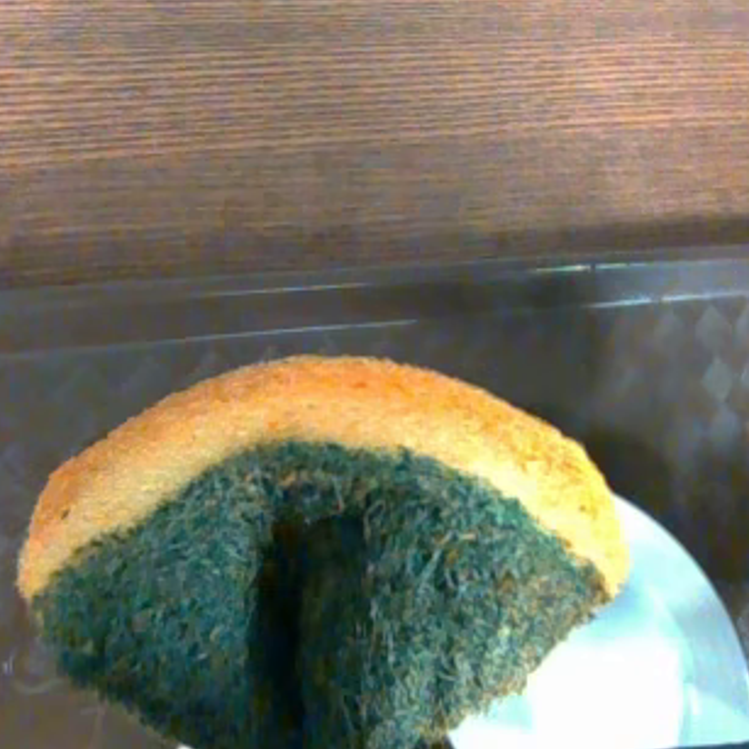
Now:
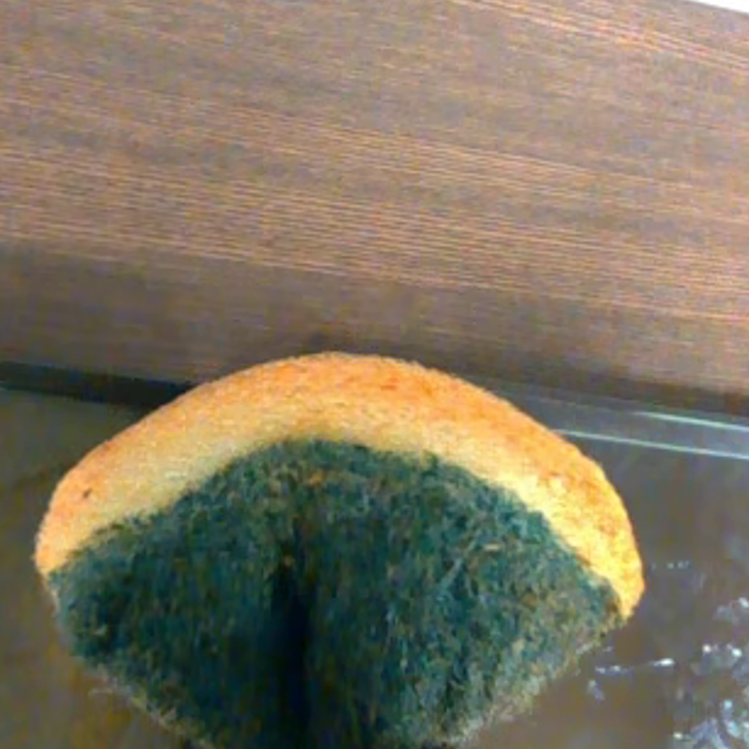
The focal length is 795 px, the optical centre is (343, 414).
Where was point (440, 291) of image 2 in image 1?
[49, 173]
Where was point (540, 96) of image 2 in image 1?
out of view
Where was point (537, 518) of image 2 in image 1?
moved
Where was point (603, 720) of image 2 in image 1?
hidden
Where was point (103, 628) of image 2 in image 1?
on the gripper
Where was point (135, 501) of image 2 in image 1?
moved
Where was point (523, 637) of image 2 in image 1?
moved
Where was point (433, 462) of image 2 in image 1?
moved
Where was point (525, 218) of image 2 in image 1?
[158, 46]
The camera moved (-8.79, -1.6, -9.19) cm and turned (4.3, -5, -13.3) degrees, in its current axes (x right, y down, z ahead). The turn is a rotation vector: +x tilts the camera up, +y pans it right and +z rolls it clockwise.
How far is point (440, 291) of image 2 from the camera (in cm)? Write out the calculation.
Match in image 1: (49, 173)
Lens distortion: small
With the camera's turn undone = (49, 173) rotated by (-4.3, 5, 13.3) degrees = (183, 191)
Shift in x = 183 − 440 = -257 px
Pixels from centre = 183 − 343 = -160 px
Depth = (focal length × move right − pixels from centre × move ahead) ÷ shift = (795 × (-8.79) − (-160) × (-9.19)) ÷ (-257) = (-6988.05 − 1470.4) ÷ (-257) = -8458.45 ÷ (-257) = 32.9 cm
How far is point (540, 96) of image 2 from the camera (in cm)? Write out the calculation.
Match in image 1: out of view, so can't triangulate
Estimated depth ≈ 34.6 cm
